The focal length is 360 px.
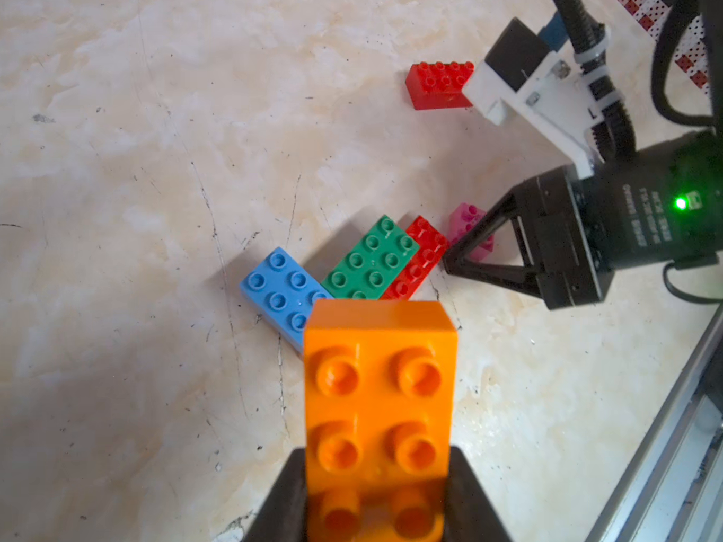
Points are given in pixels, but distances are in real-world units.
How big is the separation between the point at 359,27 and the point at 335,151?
14.0 centimetres

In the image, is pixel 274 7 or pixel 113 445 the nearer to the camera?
pixel 113 445

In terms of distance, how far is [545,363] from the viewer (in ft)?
0.885

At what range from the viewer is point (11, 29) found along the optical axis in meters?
0.255

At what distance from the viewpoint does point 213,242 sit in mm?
239

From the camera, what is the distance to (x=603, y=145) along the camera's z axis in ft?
0.630

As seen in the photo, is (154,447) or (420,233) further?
(420,233)

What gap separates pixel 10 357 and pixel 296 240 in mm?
164

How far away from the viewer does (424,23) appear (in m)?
0.364

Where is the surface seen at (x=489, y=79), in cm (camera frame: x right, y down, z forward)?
(7.5, -10.4, 20.4)

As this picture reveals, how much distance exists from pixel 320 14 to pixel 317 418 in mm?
360

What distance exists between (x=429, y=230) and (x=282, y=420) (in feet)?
0.500

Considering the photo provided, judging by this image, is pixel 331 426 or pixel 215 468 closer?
pixel 331 426

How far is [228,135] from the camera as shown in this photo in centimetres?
26.8

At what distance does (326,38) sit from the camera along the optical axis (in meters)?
0.324

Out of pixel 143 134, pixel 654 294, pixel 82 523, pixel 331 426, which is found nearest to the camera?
pixel 331 426

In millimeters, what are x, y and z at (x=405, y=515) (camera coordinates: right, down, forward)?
(10, 50, 79)

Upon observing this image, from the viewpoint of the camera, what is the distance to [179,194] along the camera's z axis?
0.802ft

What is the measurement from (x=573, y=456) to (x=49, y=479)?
315mm

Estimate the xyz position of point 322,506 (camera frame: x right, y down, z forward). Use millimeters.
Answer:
(-9, 49, 80)

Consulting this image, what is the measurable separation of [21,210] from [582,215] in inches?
12.74

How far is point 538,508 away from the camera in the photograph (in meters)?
0.234

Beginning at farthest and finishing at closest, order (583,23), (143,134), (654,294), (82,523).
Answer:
(654,294) → (143,134) → (82,523) → (583,23)
